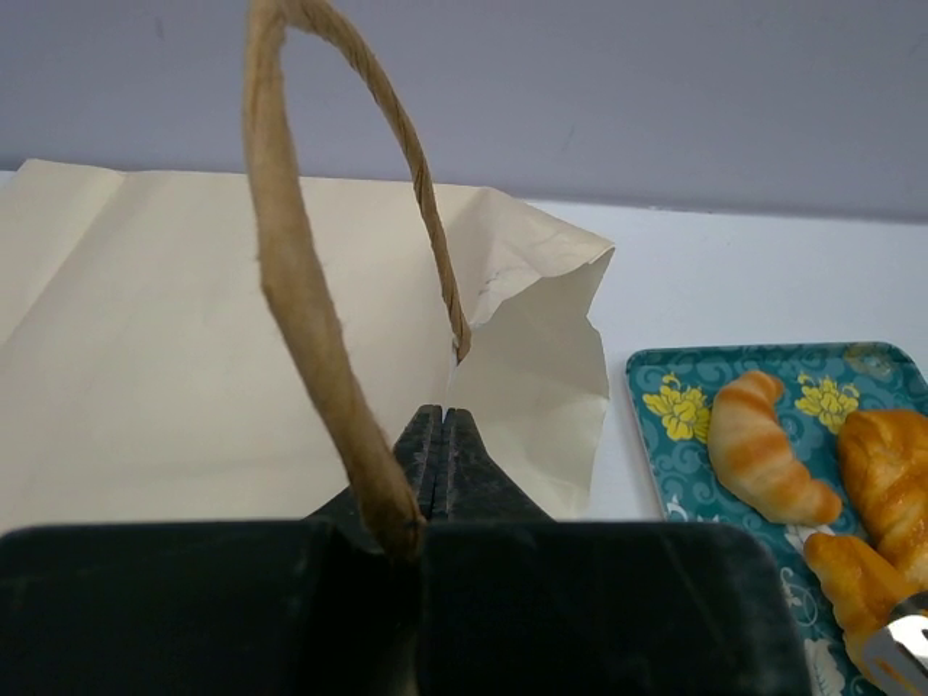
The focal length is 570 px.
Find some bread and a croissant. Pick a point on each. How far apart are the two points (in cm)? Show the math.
Bread: pixel (862, 586), depth ≈ 33.2 cm
Croissant: pixel (751, 457), depth ≈ 37.8 cm
Gap in the image plane ≈ 8.1 cm
Depth gap = 37.8 - 33.2 = 4.6 cm
Straight-line distance = √(gap in the image plane² + depth gap²) = √(8.1² + 4.6²) = 9.3 cm
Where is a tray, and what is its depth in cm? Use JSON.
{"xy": [833, 380], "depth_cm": 46.8}
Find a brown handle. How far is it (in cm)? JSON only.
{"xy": [295, 286], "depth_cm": 5.7}
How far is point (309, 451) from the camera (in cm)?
37.3
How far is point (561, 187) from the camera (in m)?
0.53
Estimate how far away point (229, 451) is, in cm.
36.4
